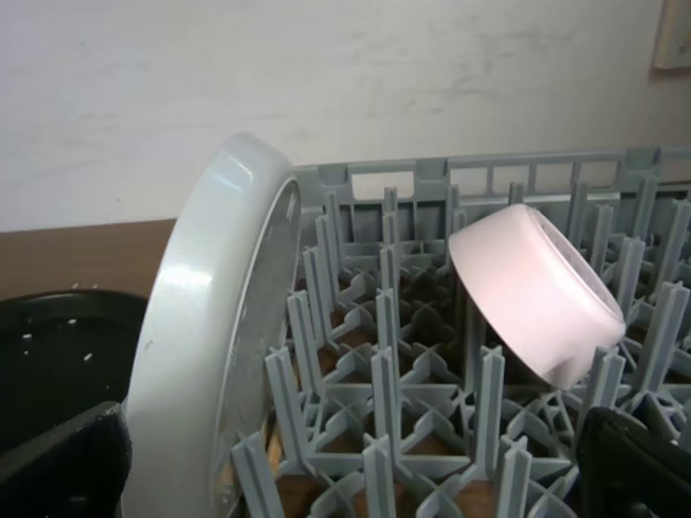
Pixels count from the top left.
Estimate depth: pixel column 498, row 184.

50.1 cm.

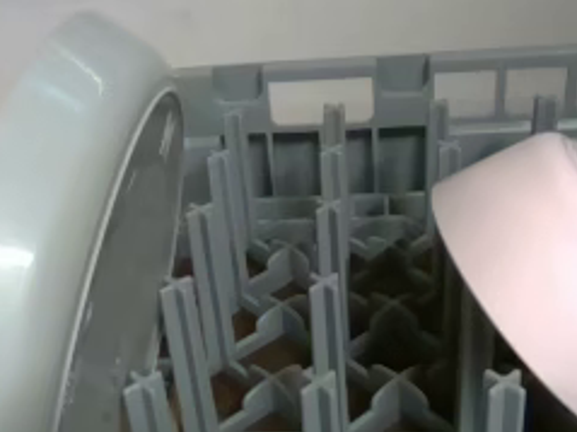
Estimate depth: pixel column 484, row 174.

29.8 cm.

